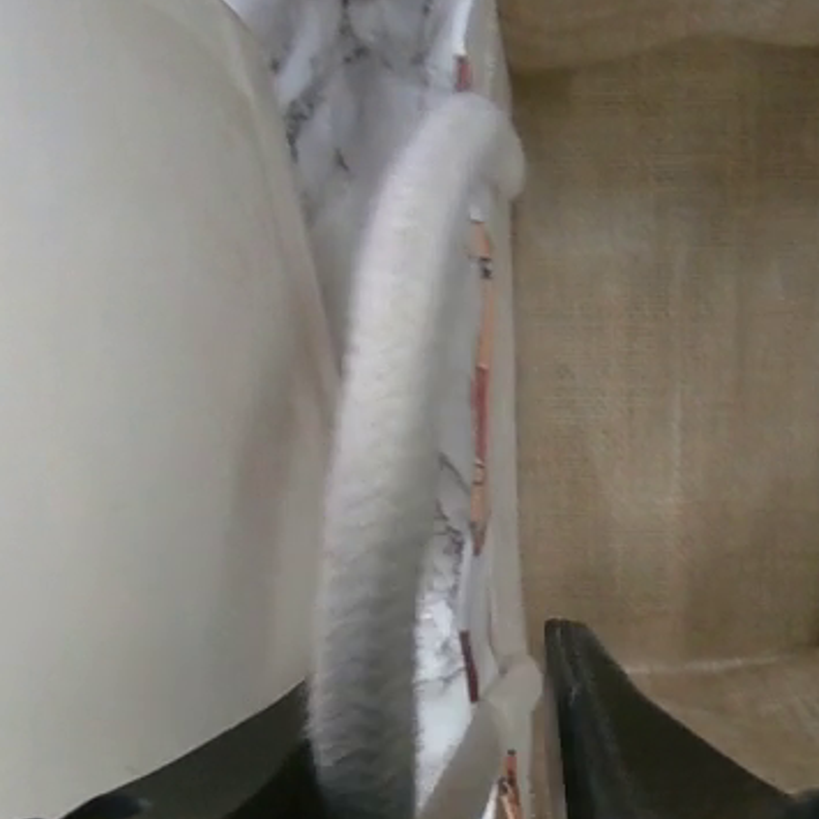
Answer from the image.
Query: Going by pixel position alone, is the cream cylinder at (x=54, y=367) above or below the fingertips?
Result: above
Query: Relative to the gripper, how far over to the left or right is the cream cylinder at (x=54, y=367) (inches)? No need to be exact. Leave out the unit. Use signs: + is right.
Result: -2
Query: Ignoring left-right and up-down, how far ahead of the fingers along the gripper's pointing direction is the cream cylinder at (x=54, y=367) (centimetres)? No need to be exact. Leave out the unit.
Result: 1
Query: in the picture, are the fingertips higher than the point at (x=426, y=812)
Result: yes
